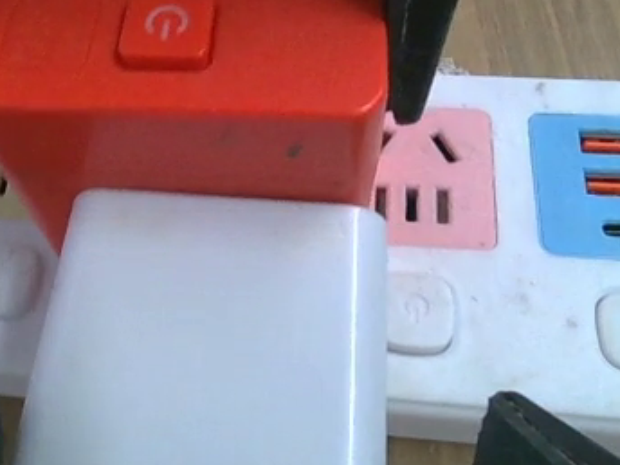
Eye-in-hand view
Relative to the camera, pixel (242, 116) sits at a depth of 8.8 centimetres.
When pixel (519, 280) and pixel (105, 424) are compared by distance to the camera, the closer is pixel (105, 424).
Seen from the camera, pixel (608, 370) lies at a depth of 13.6 centimetres.
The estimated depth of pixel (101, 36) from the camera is 9.1 centimetres.
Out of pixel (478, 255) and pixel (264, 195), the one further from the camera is pixel (478, 255).
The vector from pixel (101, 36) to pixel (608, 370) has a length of 10.6 centimetres.
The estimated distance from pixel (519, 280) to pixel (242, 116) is 7.7 centimetres.
